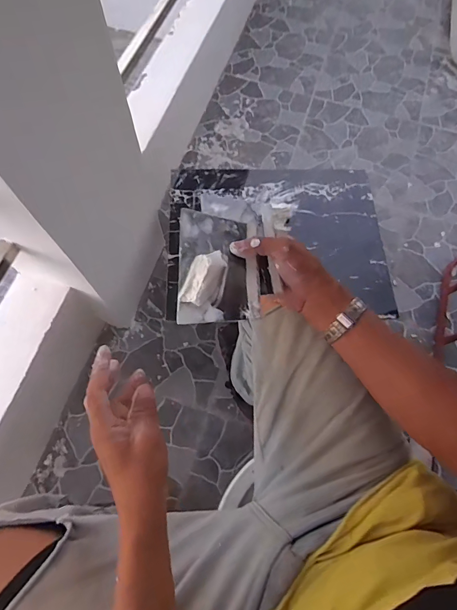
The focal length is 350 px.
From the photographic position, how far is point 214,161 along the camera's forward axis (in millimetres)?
1177

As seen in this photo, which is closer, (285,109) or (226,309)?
(226,309)

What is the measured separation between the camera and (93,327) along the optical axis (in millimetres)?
910

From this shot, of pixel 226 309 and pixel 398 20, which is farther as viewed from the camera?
pixel 398 20

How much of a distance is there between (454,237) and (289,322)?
33.72 inches

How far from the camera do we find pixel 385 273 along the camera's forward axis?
82.8cm

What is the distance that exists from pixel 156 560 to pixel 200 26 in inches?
53.83

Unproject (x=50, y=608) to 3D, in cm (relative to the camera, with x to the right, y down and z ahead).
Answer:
(-19.4, 33.0, 37.7)

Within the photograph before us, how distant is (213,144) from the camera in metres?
1.203

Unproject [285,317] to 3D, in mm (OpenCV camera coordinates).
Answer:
(79, 18, 481)

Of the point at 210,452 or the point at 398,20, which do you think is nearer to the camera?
the point at 210,452

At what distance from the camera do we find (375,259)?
0.842m

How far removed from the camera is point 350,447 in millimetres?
448

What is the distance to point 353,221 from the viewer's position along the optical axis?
0.873 m

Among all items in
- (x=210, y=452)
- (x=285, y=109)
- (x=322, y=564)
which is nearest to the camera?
(x=322, y=564)

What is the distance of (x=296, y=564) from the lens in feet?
1.165

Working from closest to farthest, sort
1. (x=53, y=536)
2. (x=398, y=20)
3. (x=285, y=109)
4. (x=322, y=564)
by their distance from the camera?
(x=322, y=564)
(x=53, y=536)
(x=285, y=109)
(x=398, y=20)

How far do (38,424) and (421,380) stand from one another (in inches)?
32.18

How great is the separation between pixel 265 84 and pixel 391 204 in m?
0.657

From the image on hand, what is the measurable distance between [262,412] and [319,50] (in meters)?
1.474

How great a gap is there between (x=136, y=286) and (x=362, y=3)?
1.534 m

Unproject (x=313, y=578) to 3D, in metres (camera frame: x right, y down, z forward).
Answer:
(0.085, 0.275, 0.349)

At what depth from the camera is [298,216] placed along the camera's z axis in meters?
0.888
